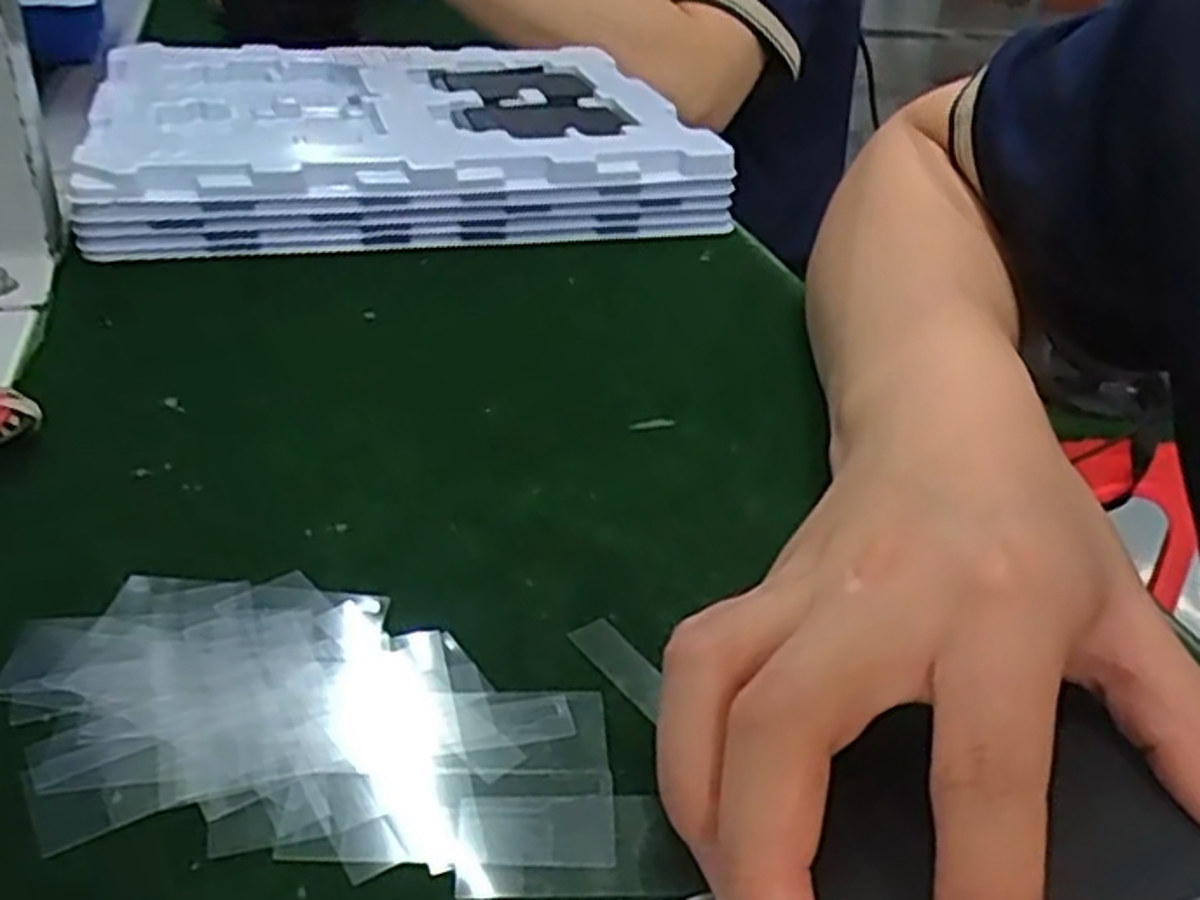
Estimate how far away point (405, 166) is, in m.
0.486
